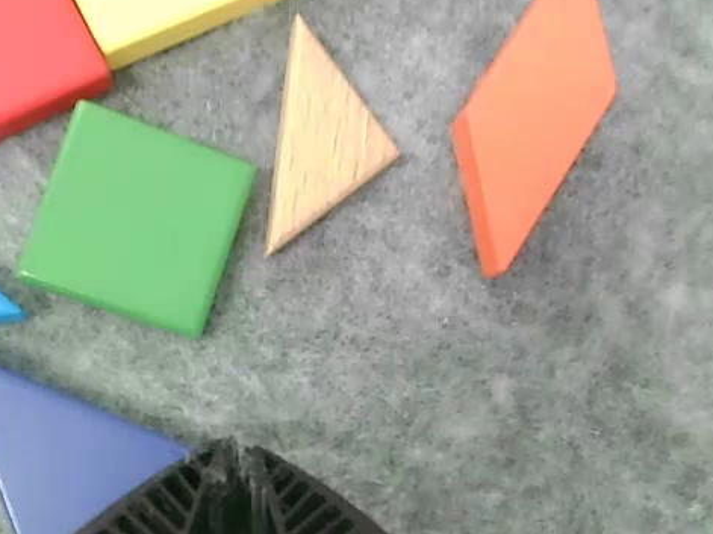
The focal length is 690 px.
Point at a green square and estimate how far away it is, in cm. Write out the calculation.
Position in the image: (136, 217)
Edge pixels: (47, 187), (229, 253)
Size in the image = √((229 − 47)² + (253 − 187)²) = 194 px
True size ≈ 3.5 cm
Distance from the camera = focal length × true size ÷ size in the image = 690 × 3.5 ÷ 194 = 12.4 cm
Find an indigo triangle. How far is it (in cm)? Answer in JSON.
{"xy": [56, 451], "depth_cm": 12.2}
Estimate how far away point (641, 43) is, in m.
0.16
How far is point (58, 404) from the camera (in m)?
0.12
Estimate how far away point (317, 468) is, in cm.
13.9
